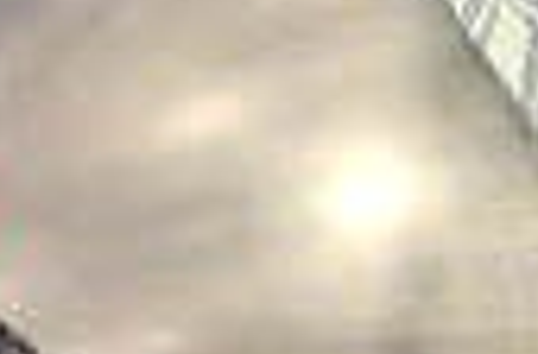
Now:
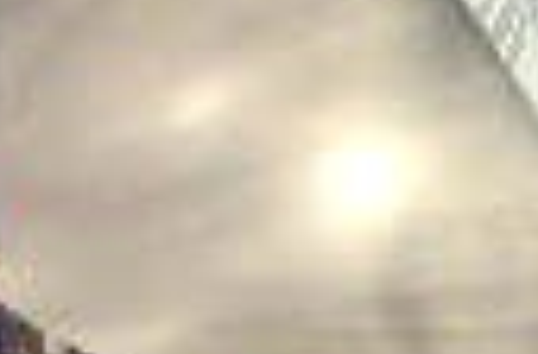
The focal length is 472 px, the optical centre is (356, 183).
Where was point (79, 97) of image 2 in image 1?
[75, 109]
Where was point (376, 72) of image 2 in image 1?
[374, 96]
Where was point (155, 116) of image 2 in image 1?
[149, 132]
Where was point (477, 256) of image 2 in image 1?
[473, 289]
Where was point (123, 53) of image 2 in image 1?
[120, 67]
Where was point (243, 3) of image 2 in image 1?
[241, 20]
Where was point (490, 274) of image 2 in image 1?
[486, 309]
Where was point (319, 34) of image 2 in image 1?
[317, 55]
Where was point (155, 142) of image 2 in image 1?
[148, 158]
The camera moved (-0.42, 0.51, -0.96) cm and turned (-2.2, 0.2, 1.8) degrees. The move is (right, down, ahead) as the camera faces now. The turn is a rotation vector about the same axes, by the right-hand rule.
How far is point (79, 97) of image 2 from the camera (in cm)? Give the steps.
Match in image 1: (75, 109)
Lens distortion: too large to triangulate
Depth ~ 44.5 cm
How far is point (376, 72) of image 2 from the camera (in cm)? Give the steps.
Match in image 1: (374, 96)
Lens distortion: small
With the camera's turn undone = (374, 96) rotated by (2.2, -0.2, -1.8) degrees = (369, 77)
Parallax in x = 369 - 376 = -7 px, too small to triangulate
Depth ~ 26.8 cm
